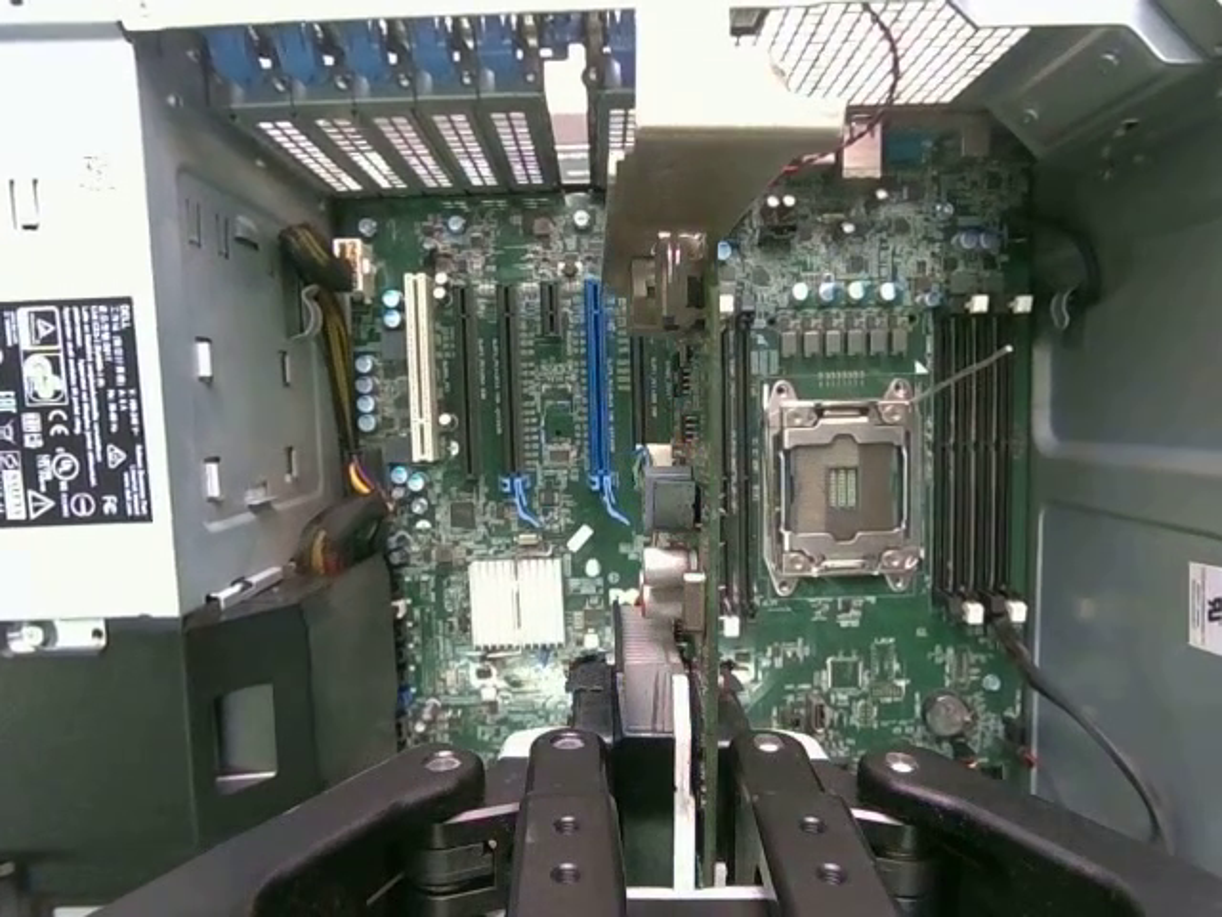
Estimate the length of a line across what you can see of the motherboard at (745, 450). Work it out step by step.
Actual span ≈ 31.4 cm
Opposite edges: (365, 450), (1026, 450)
Span in the image = 1026 - 365 = 661 px
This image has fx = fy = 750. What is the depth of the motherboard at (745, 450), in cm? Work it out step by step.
Distance = focal length * actual span / span in the image = 750 * 31.4 / 661 = 35.6 cm
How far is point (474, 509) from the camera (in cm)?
36.0
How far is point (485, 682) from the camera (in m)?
0.36
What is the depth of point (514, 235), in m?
0.35
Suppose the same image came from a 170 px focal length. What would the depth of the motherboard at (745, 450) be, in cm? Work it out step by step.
Distance = focal length * actual span / span in the image = 170 * 31.4 / 661 = 8.1 cm
